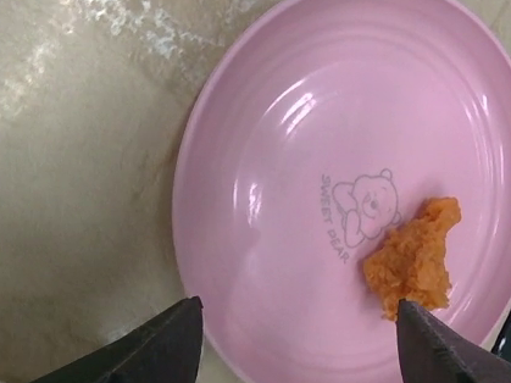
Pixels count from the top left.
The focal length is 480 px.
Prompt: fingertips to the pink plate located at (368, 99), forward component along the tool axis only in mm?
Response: 121 mm

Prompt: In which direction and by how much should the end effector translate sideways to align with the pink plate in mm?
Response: right 31 mm

